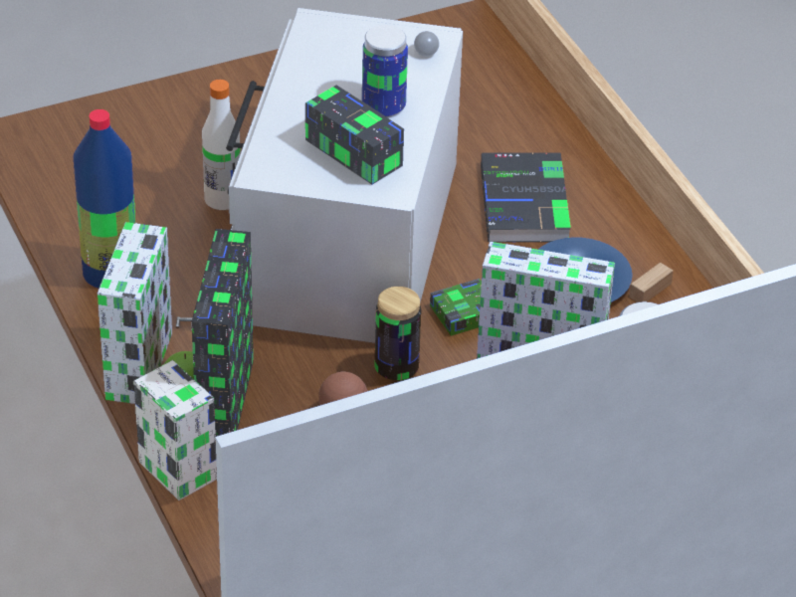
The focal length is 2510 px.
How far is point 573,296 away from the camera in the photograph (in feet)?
11.675

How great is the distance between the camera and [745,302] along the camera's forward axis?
3354 mm

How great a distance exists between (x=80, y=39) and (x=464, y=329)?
234.7 centimetres

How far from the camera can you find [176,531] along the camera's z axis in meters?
3.540

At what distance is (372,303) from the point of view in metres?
3.782

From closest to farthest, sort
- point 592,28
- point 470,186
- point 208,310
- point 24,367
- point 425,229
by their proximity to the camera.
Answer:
point 208,310
point 425,229
point 470,186
point 24,367
point 592,28

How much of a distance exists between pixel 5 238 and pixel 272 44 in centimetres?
90.0

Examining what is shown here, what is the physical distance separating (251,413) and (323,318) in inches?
7.98

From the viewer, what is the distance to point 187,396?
3.505 m

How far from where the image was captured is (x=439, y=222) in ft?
13.192

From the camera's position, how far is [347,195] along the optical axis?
3.668 m

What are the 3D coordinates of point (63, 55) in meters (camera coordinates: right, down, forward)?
(-0.787, -0.572, 5.890)

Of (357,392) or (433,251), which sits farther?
(433,251)

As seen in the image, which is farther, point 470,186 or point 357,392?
point 470,186

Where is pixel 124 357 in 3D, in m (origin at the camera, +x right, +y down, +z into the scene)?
(-0.399, 0.087, 3.663)

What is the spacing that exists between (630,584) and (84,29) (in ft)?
9.050

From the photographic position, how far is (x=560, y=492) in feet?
11.316

